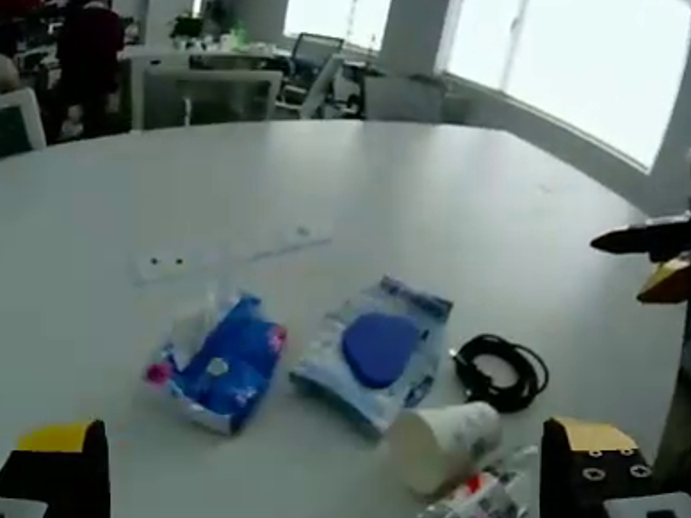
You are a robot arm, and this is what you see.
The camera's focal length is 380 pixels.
Real dimensions only: which is smaller, the white paper cup or the blue tissue pack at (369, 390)? Return JSON.
Answer:
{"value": "white paper cup"}
i want the white paper cup at (437, 445) where the blue tissue pack at (369, 390) is. how far left/right, up/down and forward/back in camera terms? (Unit: centimeters) Use signs: + is left and down and forward. Return JSON.
Answer:
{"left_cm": 4.4, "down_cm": -1.1, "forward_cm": 9.2}
